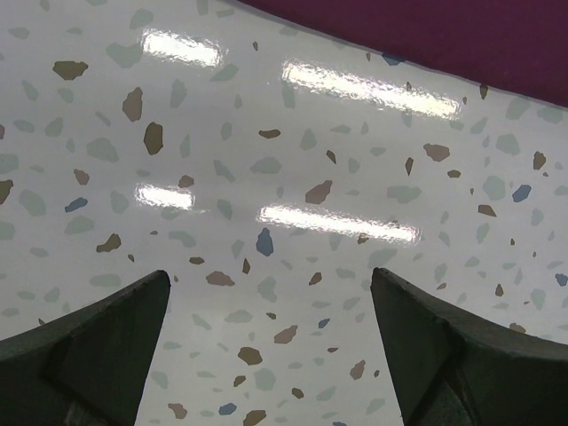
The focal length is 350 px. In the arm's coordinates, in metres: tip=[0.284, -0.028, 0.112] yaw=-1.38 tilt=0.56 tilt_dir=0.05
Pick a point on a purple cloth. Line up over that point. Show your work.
Purple cloth: pixel (508, 44)
Spot straight below the gripper: (263, 209)
Error right in the image ≈ 0.159 m
Error up in the image ≈ 0.111 m
Image right, in the arm's axes = (cos(yaw), sin(yaw)) = (cos(-1.38), sin(-1.38)) = (0.190, -0.982)
Image up, in the arm's axes = (-sin(yaw), cos(yaw)) = (0.982, 0.190)
Move = error right · image right + error up · image up = 0.159 · (0.190, -0.982) + 0.111 · (0.982, 0.190) = (0.139, -0.135) m
New position = tip + move = (0.284, -0.028) + (0.139, -0.135) = (0.423, -0.163) m
Distance to move = √(0.139² + (-0.135)²) = 0.194 m
Already lined up (within 0.02 m)? 0.194 ≥ 0.02, so no
